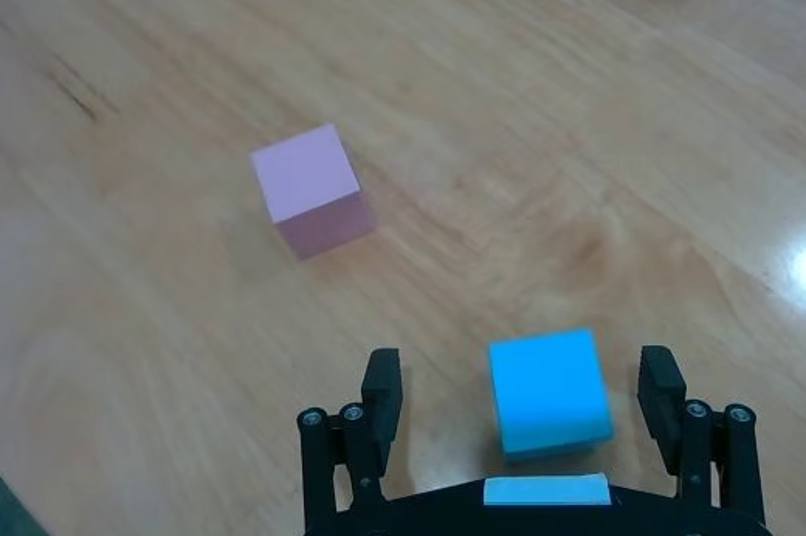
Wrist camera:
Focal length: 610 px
object width the pink block seen at (315, 202) ... 2.9 centimeters
the pink block seen at (315, 202) distance to camera ... 19.5 centimeters
